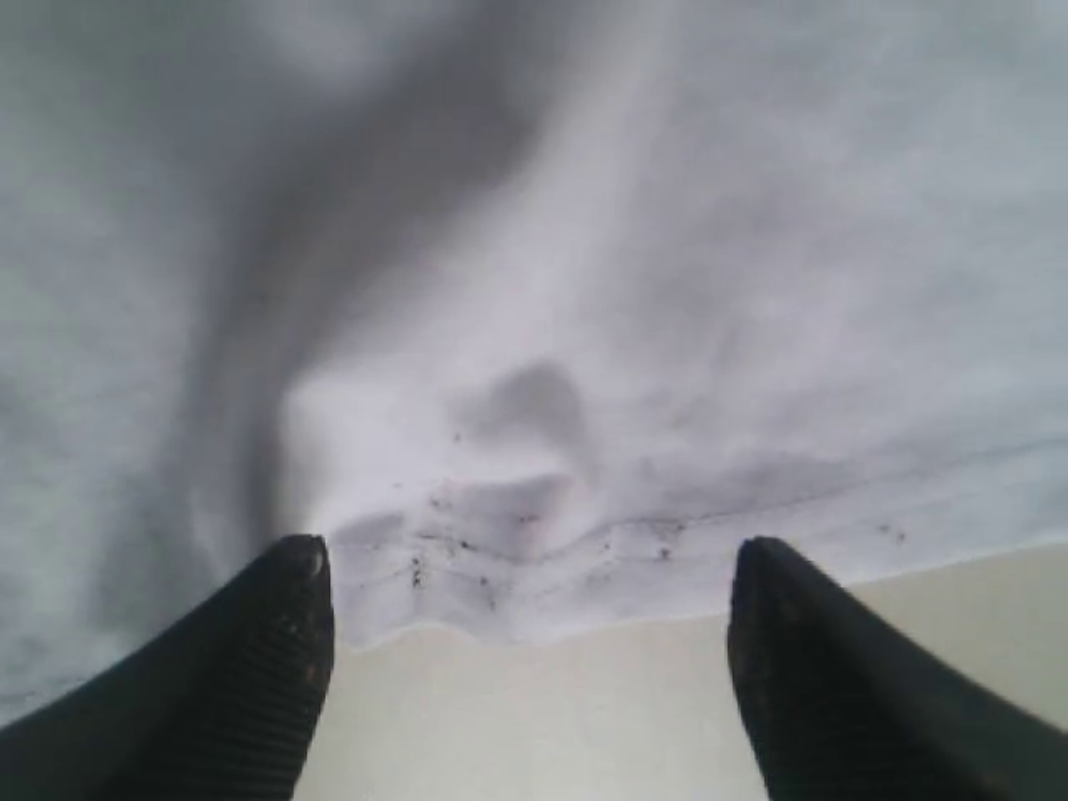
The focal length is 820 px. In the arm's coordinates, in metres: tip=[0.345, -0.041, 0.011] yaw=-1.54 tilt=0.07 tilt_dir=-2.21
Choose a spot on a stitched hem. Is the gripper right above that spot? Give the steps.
Stitched hem: at (668, 553)
Where the gripper would land: (517, 480)
Error right in the picture ≈ 0.029 m
Error up in the picture ≈ -0.015 m
Picture right, in the arm's axes = (cos(yaw), sin(yaw)) = (cos(-1.54), sin(-1.54)) = (0.031, -1.000)
Picture up, in the arm's axes = (-sin(yaw), cos(yaw)) = (1.000, 0.031)
Move = error right * picture right + error up * picture up = 0.029 * (0.031, -1.000) + (-0.015) * (1.000, 0.031) = (-0.014, -0.029) m
New position = tip + move = (0.345, -0.041) + (-0.014, -0.029) = (0.331, -0.070) m
Distance to move = sqrt((-0.014)^2 + (-0.029)^2) = 0.032 m
Lined up (within 0.02 m)? 0.032 >= 0.02, so no
